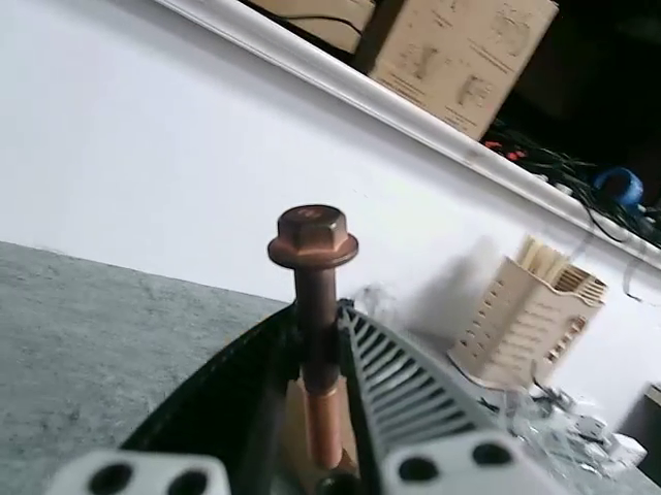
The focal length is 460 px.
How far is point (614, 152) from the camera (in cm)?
94.6
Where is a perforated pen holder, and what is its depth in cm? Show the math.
Position in the image: (527, 325)
Opposite edges: (482, 297), (568, 350)
Apparent span = √((568 − 482)² + (350 − 297)²) = 101 px
Physical span ≈ 13.2 cm
Depth = focal length × physical span / apparent span = 460 × 13.2 / 101 = 60.1 cm
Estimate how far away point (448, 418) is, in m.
0.084
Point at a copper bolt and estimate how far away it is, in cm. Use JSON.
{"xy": [313, 242], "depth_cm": 10.6}
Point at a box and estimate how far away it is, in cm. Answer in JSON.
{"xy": [452, 56], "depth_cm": 52.5}
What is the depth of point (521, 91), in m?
0.810
